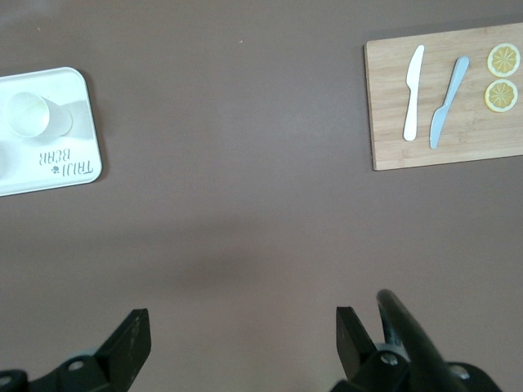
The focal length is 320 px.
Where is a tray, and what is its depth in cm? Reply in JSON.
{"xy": [35, 163], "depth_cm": 61.8}
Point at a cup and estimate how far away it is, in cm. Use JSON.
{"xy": [33, 116], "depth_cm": 61.0}
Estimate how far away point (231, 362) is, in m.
0.66
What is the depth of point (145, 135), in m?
0.61
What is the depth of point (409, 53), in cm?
57.5
